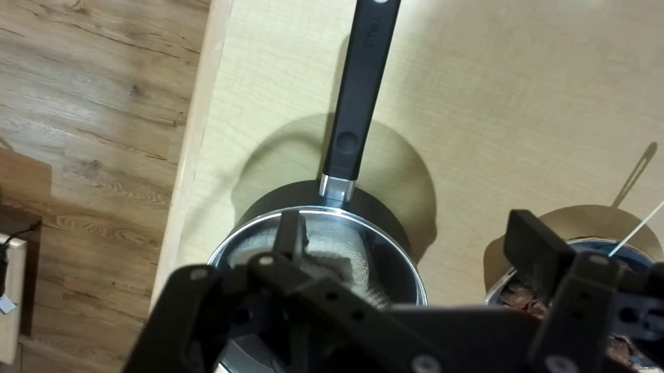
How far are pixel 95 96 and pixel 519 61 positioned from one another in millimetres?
1257

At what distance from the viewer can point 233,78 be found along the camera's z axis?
0.375 meters

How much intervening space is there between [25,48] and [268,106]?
3.946ft

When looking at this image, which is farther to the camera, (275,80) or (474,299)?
(474,299)

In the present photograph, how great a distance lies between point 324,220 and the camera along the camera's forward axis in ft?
1.094

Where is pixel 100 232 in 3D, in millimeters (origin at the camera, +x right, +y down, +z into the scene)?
(-831, 162, 1355)

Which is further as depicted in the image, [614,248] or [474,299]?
[474,299]

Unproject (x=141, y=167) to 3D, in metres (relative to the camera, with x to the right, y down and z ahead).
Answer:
(-0.639, -0.068, 1.264)

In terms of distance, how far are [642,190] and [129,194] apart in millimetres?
1366

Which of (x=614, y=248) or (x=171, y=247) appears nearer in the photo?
(x=614, y=248)

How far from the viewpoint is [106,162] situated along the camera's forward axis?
4.165 feet

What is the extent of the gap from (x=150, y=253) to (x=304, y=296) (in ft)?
4.747

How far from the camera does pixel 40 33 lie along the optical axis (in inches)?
44.29

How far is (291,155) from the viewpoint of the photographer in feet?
1.297

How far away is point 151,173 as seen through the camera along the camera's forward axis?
1270 millimetres

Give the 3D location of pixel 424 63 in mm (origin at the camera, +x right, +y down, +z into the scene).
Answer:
(86, -118, 362)

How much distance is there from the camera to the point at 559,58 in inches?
13.99

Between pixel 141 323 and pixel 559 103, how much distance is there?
1.574 m

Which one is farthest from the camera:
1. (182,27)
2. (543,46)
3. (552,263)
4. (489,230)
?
(182,27)

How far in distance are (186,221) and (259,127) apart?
0.461 ft

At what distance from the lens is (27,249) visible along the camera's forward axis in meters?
1.388

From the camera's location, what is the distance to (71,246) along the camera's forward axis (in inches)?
54.23

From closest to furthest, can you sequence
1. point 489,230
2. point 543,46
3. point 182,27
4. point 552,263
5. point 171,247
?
point 552,263, point 543,46, point 489,230, point 171,247, point 182,27
